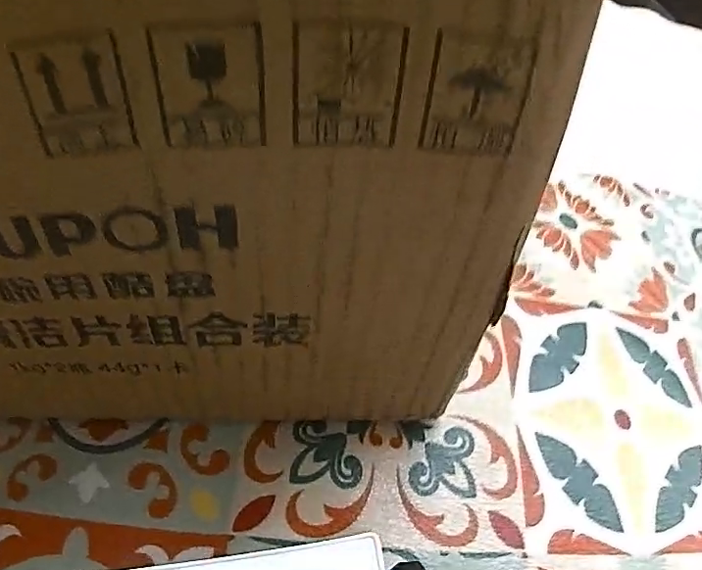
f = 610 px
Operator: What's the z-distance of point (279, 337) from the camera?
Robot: 0.145 m.
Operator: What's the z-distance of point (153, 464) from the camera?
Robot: 0.172 m.
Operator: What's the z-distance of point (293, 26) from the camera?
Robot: 0.083 m.
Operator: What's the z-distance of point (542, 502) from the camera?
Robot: 0.179 m.
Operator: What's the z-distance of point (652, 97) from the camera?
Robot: 0.375 m.
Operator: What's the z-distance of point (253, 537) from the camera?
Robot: 0.160 m.
